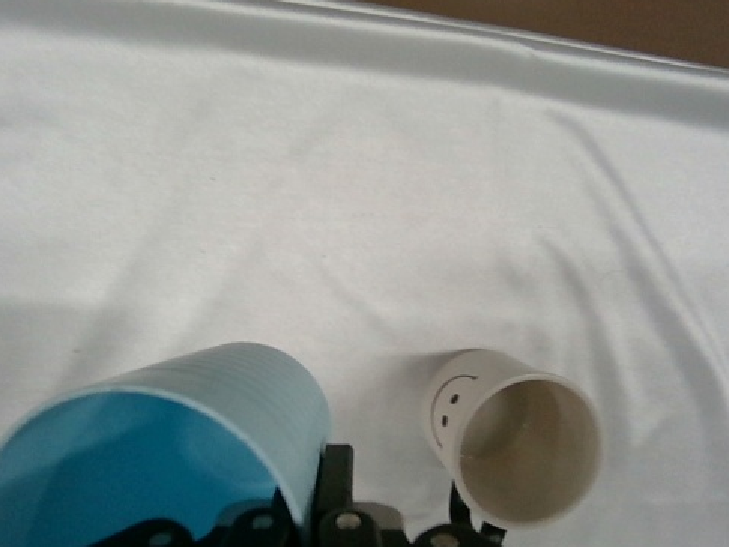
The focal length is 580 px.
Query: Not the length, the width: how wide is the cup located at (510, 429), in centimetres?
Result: 8.9cm
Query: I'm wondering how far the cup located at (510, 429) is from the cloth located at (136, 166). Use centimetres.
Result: 31.1cm
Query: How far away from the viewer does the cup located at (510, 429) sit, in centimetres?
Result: 41.4cm
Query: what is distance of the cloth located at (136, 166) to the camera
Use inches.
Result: 14.6in
